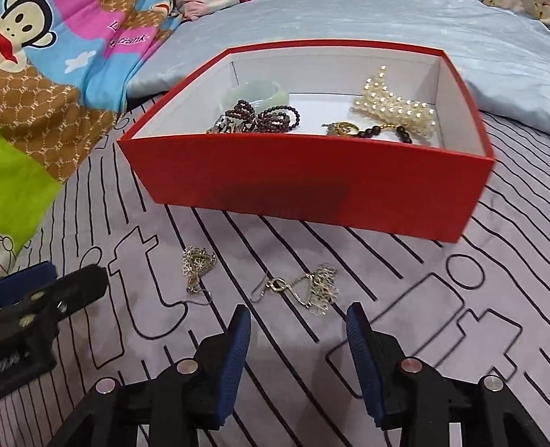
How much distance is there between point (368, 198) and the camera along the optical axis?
0.143 metres

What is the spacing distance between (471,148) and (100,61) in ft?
1.884

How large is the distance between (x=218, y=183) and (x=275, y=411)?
0.438 feet

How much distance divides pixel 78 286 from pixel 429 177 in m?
0.175

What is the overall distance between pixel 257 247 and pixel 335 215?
2.00 inches

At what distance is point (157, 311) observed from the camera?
0.158 meters

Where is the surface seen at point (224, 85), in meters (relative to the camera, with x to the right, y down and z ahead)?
(-0.057, -0.151, 0.280)

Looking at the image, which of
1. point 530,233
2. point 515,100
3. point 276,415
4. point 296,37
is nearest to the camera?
point 276,415

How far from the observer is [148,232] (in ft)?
0.658

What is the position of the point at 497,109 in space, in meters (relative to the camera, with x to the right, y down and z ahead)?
(0.224, -0.125, 0.208)

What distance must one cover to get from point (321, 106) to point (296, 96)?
37 millimetres

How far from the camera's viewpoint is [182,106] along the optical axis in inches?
9.03

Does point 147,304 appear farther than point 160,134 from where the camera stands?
No

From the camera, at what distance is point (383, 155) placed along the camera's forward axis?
0.118 m

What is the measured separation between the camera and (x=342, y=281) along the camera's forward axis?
147 millimetres

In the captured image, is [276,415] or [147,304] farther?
[147,304]

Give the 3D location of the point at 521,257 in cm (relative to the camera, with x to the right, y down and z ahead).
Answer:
(15.4, 1.8, 12.7)

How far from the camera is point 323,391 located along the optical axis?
4.52 inches

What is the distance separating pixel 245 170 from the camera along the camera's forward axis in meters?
0.157

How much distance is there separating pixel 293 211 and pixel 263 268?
0.130ft

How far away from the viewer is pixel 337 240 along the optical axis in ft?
0.535

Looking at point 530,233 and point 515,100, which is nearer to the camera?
point 530,233

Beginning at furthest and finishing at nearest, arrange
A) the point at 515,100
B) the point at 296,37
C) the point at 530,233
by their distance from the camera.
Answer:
the point at 296,37
the point at 515,100
the point at 530,233
